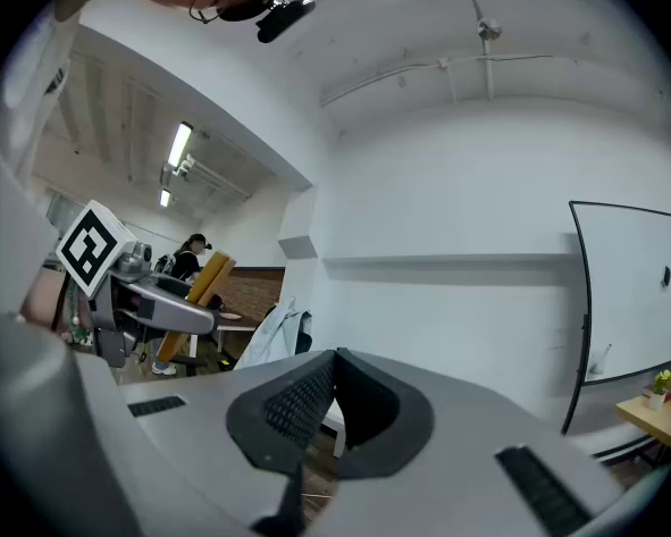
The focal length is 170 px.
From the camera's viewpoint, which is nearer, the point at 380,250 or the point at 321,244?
the point at 380,250

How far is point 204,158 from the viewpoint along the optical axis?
15.135ft

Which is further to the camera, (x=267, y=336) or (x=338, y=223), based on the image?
(x=338, y=223)

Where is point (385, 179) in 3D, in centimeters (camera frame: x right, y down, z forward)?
(82.9, -147.8, 259.5)

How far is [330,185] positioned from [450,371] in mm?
3627

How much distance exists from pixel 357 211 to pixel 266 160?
175.4cm

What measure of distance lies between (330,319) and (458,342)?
189.2cm

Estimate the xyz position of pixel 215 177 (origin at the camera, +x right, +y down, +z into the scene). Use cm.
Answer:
(-425.1, -317.2, 489.3)

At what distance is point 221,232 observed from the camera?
6.067 m

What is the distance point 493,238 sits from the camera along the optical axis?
1.600m

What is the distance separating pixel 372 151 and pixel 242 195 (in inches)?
205.97

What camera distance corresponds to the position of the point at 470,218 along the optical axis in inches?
70.47

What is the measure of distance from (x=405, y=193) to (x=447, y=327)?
1.987 metres

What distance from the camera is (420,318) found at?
211.1cm

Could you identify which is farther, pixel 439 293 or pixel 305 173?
pixel 305 173

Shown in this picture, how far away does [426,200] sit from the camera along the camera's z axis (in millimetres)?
2157

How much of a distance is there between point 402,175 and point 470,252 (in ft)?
5.259

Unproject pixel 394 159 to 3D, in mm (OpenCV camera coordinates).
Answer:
(1038, -1928, 2622)

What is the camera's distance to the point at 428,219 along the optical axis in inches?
81.76

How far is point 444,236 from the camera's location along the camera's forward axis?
1.920m

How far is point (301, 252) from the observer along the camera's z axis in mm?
2924

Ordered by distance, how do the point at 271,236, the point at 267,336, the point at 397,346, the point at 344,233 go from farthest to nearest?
the point at 271,236 → the point at 344,233 → the point at 397,346 → the point at 267,336

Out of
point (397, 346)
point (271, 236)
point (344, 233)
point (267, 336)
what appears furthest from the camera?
point (271, 236)
